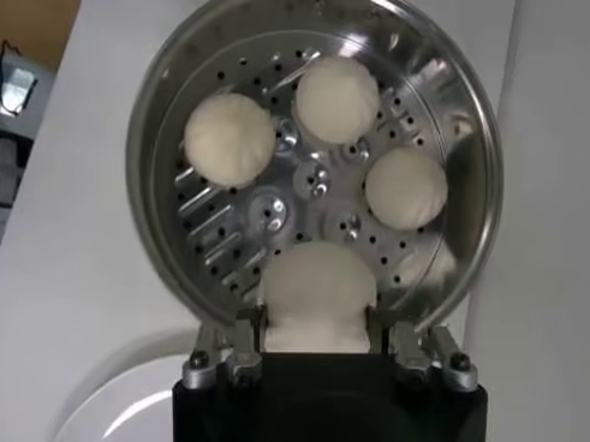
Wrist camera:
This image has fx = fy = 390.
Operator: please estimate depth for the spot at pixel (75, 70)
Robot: Somewhere near 487 millimetres.
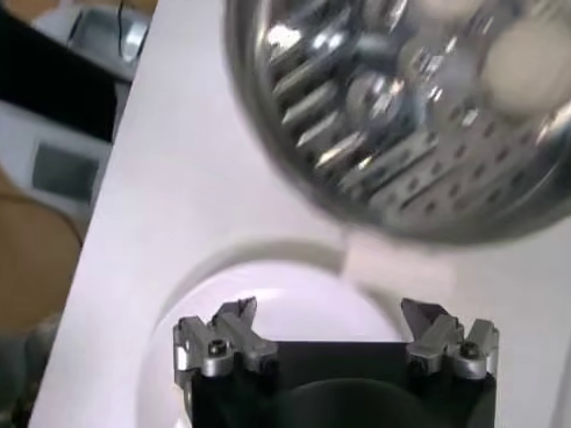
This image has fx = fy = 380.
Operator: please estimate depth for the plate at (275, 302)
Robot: Somewhere near 440 millimetres.
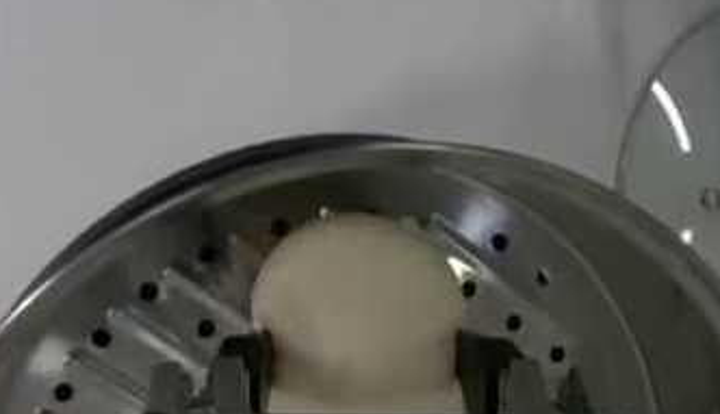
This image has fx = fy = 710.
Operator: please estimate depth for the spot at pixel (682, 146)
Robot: Somewhere near 496 millimetres.
